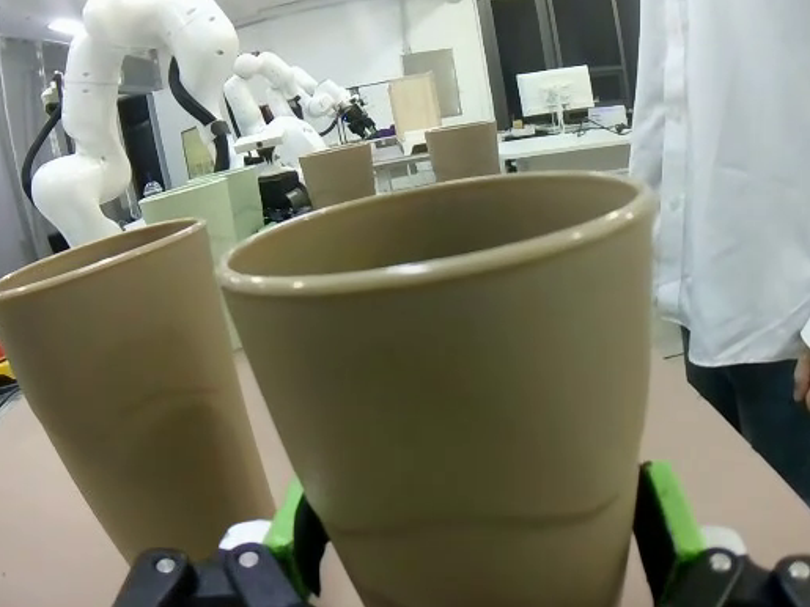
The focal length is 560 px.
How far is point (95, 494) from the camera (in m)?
0.155
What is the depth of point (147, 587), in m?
0.077
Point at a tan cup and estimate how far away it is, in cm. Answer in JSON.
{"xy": [438, 395], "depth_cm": 6.9}
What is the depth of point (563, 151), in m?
1.850
